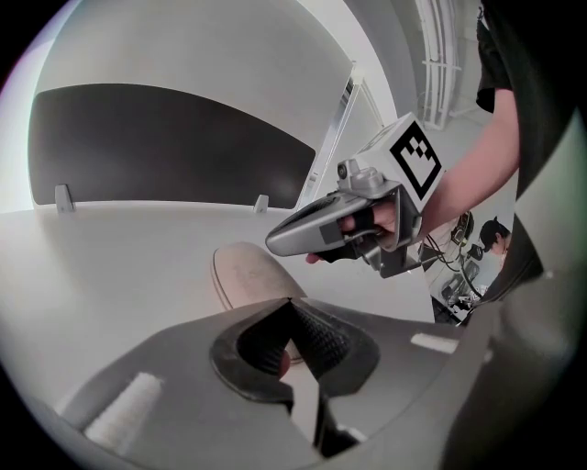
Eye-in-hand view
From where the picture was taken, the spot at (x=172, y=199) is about 26 cm away.
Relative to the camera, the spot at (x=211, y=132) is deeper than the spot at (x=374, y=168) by 13 cm.
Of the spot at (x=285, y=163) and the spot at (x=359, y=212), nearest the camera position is the spot at (x=359, y=212).
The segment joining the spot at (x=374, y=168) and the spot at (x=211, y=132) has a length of 33 cm.
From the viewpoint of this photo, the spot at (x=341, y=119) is 79 cm away.
